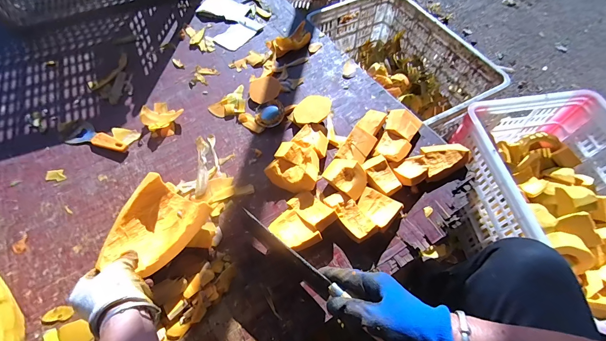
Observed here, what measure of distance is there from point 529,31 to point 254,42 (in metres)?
1.219

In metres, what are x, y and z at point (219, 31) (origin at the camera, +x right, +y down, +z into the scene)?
(-0.222, -0.370, 0.798)

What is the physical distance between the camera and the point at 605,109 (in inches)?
28.25

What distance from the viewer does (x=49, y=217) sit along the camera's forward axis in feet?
1.733

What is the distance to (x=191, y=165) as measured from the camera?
58.0 cm

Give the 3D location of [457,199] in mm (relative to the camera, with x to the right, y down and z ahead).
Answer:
(281, 53, 546)

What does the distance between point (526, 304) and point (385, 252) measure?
191mm

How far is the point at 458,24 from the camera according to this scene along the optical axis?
1402mm

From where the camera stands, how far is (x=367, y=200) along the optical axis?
1.722 feet

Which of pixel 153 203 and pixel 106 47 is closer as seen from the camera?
pixel 153 203

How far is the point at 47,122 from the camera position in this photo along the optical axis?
2.112 ft

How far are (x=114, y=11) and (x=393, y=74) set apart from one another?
87.3 centimetres

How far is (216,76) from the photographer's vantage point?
0.710 metres

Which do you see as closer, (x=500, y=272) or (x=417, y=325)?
(x=417, y=325)

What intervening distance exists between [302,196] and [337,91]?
0.914 ft

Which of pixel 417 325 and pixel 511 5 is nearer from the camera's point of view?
pixel 417 325

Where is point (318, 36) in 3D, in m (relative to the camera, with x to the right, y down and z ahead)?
(0.039, -0.349, 0.787)

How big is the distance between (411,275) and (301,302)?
47.2 centimetres

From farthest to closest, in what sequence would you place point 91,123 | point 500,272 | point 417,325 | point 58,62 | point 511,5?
1. point 511,5
2. point 58,62
3. point 91,123
4. point 500,272
5. point 417,325

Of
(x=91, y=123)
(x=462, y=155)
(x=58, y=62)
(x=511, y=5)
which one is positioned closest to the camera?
(x=462, y=155)

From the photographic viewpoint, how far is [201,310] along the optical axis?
17.51 inches

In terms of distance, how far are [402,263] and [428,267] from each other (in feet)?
1.277

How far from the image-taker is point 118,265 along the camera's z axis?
0.376m
